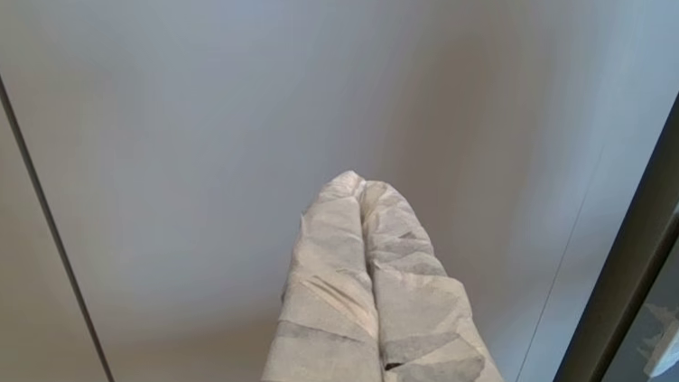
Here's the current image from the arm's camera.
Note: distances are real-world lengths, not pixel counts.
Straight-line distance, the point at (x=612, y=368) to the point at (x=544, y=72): 45.8 centimeters.
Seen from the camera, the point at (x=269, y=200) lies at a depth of 40.5 centimeters.
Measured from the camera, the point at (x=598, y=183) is 56.6 centimeters away.
